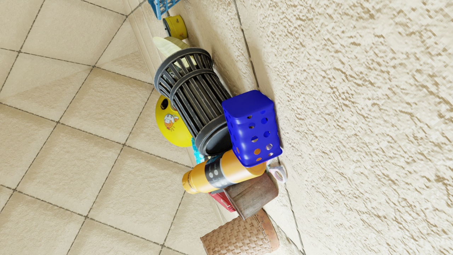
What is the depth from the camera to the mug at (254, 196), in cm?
79.7
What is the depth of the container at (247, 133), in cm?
62.4
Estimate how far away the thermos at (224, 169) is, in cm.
77.1
